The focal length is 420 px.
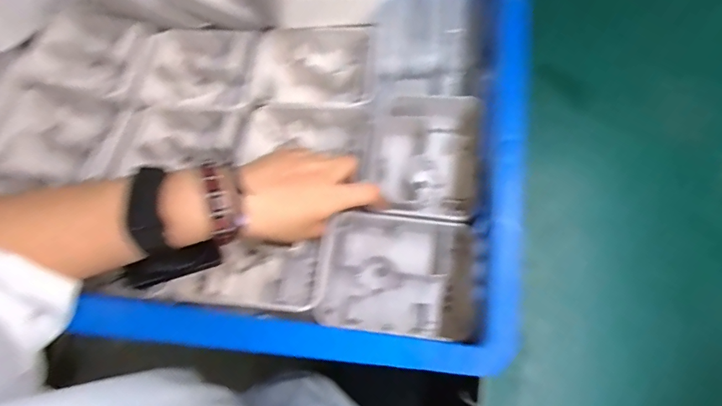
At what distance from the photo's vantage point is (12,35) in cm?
49.3

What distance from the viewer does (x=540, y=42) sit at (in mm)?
558

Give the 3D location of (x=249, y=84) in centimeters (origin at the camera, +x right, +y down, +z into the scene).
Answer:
(-11.9, -12.8, 45.2)

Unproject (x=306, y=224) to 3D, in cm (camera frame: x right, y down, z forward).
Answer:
(-4.2, 1.6, 33.3)

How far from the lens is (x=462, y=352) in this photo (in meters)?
0.267

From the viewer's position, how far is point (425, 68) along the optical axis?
473 mm

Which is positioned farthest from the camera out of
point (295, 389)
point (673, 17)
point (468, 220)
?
point (673, 17)

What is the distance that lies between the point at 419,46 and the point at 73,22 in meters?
0.404

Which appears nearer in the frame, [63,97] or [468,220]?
[468,220]

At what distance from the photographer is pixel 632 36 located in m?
0.530

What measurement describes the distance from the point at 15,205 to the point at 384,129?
28.7 cm

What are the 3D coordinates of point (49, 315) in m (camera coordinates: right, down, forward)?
(-0.198, 0.071, 0.282)

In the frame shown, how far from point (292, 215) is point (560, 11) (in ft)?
1.541

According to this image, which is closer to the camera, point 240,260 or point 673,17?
point 240,260

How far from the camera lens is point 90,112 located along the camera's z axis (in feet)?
1.589

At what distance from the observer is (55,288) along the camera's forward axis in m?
0.280

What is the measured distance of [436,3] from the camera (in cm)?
48.3

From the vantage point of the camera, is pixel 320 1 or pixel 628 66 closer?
pixel 320 1

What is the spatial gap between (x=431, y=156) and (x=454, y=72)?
0.113 m

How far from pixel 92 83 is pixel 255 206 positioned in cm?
35.1

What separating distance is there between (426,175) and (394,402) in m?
0.256

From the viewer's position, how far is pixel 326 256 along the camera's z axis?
1.205 feet

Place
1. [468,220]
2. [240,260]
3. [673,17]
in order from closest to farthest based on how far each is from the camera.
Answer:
[468,220]
[240,260]
[673,17]
